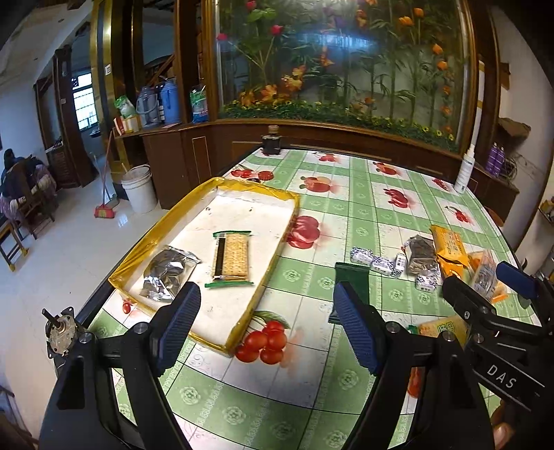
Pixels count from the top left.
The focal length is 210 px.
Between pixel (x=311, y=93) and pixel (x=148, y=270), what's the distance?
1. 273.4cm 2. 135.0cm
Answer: 2
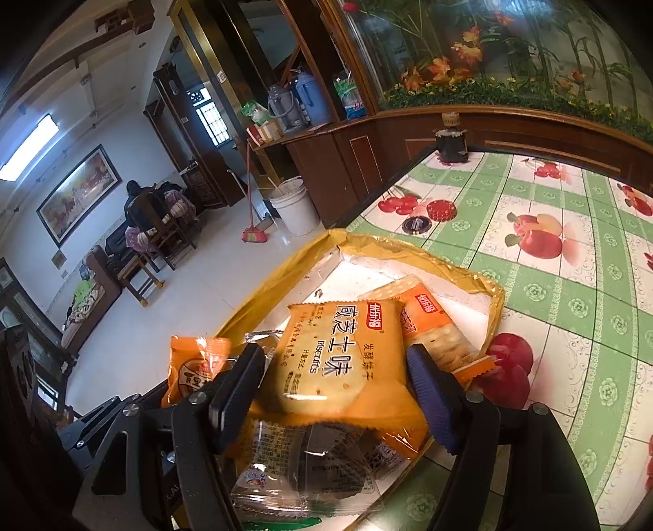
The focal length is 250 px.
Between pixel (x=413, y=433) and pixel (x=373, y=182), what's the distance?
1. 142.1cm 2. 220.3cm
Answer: 1
